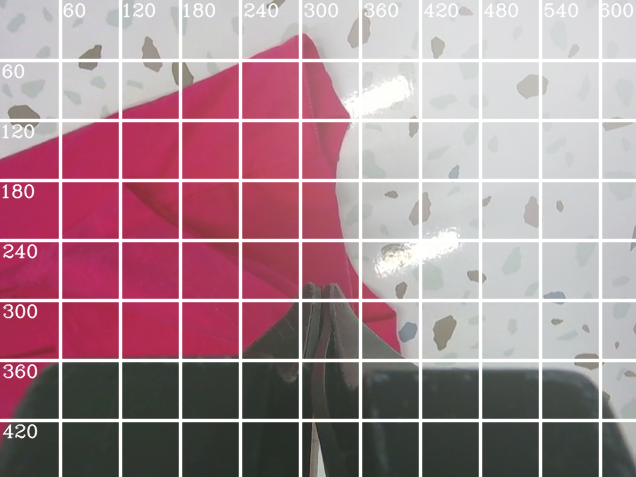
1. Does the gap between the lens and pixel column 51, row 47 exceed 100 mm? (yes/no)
Yes.
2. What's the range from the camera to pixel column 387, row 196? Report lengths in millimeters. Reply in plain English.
Roughly 261 mm.
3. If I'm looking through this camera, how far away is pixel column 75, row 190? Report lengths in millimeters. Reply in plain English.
Somewhere near 265 mm.
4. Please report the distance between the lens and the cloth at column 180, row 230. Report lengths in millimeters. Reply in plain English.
About 264 mm from the camera.
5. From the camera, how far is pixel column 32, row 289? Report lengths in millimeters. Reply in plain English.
Estimated at 281 mm.
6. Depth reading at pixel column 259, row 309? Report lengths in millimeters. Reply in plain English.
Around 269 mm.
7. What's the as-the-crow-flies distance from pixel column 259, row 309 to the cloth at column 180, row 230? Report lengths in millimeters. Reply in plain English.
Roughly 76 mm.
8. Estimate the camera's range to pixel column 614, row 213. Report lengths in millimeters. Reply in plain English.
Approximately 258 mm.
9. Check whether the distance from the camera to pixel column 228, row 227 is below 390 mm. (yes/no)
Yes.
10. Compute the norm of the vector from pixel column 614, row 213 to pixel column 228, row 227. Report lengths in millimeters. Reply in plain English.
About 260 mm, straight-line.
